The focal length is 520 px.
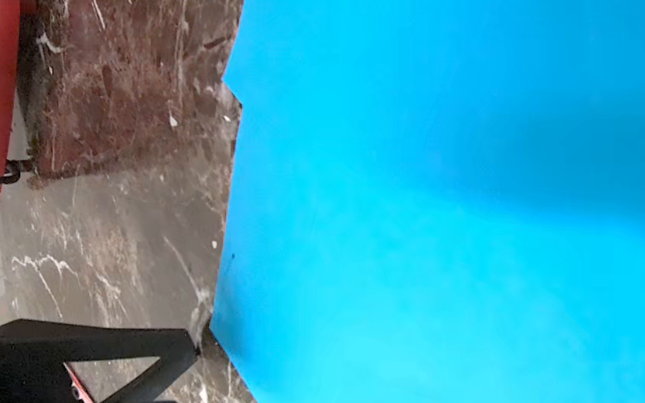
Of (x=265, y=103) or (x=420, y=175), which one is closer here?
(x=420, y=175)

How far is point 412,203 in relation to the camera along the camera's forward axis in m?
0.13

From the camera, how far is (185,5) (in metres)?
0.22

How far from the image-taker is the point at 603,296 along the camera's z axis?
9.4 centimetres

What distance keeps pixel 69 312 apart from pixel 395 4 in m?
0.40

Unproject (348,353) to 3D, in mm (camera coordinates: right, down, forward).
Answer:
(9, 44, 160)

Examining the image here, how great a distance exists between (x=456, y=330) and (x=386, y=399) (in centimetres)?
3.6

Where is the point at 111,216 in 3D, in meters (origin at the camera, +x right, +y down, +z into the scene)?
(-0.122, 0.008, 0.327)

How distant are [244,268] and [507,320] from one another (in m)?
0.12

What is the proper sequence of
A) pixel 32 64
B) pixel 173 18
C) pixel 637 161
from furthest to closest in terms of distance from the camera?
pixel 32 64 > pixel 173 18 > pixel 637 161

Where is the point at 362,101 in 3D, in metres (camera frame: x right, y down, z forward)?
(0.012, -0.025, 0.141)

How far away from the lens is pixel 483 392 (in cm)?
12.0

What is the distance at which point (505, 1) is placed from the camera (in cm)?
10.3

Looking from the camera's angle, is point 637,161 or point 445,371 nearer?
point 637,161

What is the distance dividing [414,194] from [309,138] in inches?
1.77

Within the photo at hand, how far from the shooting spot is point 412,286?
0.14 meters

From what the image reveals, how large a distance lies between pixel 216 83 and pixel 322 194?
0.237ft

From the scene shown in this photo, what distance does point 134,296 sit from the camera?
315 millimetres

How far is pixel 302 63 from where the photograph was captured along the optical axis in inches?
6.33

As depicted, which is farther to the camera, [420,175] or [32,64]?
[32,64]

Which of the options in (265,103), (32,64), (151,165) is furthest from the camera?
(32,64)

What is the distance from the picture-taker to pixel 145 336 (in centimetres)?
22.5

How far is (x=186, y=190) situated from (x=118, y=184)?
9.0 cm
